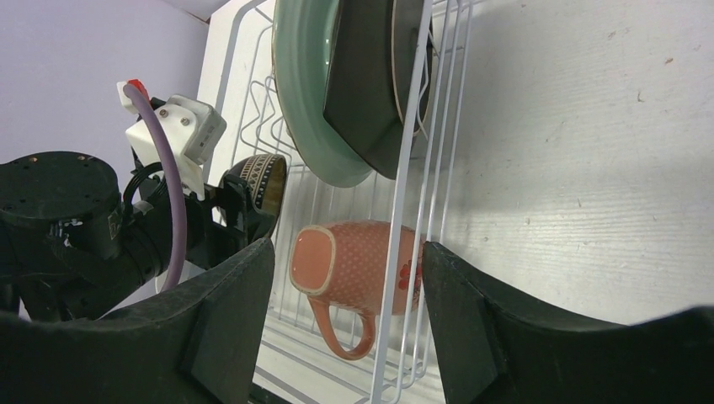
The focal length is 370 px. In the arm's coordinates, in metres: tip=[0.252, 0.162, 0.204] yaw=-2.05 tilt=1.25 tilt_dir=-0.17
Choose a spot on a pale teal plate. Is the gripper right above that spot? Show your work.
Pale teal plate: pixel (303, 17)
Going straight down, the gripper lands at: (518, 271)
Error right in the image ≈ -0.051 m
Error up in the image ≈ 0.152 m
Image right, in the arm's axes = (cos(yaw), sin(yaw)) = (cos(-2.05), sin(-2.05)) = (-0.461, -0.887)
Image up, in the arm's axes = (-sin(yaw), cos(yaw)) = (0.887, -0.461)
Move = error right × image right + error up × image up = -0.051 × (-0.461, -0.887) + 0.152 × (0.887, -0.461) = (0.158, -0.025) m
Goal = tip + move = (0.252, 0.162) + (0.158, -0.025) = (0.410, 0.137) m
Distance to move = √(0.158² + (-0.025)²) = 0.160 m
Lined up (within 0.02 m)? 0.160 ≥ 0.02, so no
